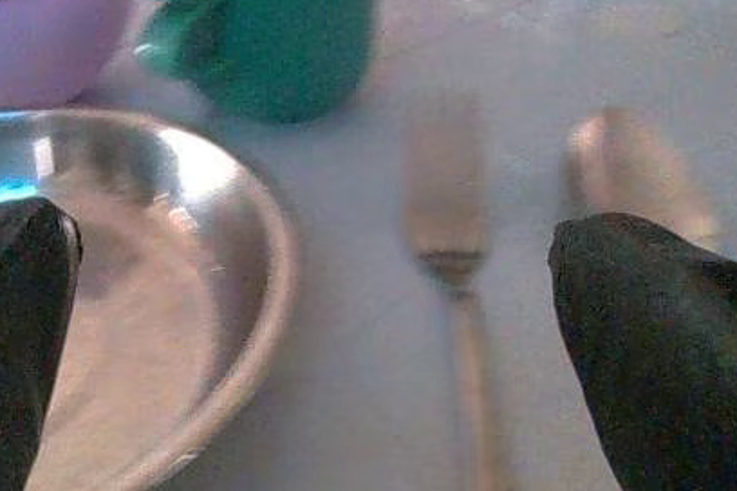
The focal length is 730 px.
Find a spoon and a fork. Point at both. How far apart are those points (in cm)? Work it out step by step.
Spoon: pixel (627, 170), depth: about 21.3 cm
Fork: pixel (443, 138), depth: about 25.8 cm
Offset across the image: about 4.6 cm
Depth offset = 25.8 - 21.3 = 4.5 cm
Straight-line distance = sqrt(offset across the image^2 + depth offset^2) = sqrt(4.6^2 + 4.5^2) = 6.4 cm
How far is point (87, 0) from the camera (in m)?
0.237
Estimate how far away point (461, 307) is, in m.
0.186
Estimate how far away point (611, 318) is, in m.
0.085
